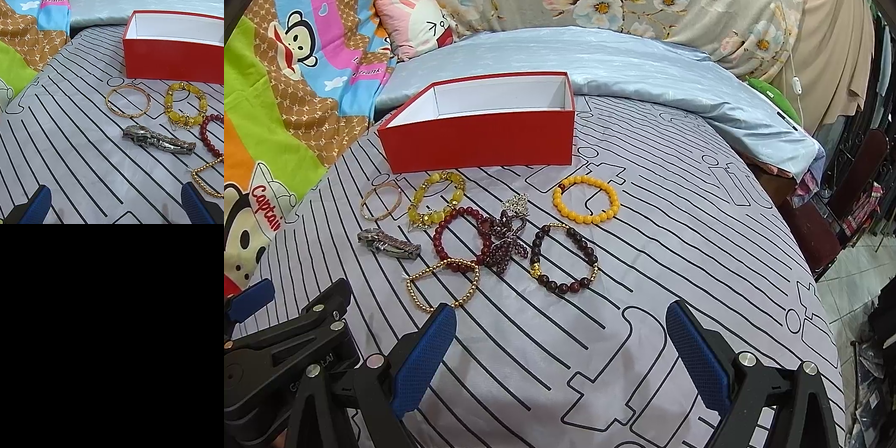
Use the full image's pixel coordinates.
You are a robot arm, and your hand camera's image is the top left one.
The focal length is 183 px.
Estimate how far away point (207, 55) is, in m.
0.209
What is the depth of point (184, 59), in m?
0.223
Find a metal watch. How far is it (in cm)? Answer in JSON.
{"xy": [159, 140], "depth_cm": 18.9}
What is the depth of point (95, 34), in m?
0.407
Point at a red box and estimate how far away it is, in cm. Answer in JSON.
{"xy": [196, 62], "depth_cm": 22.2}
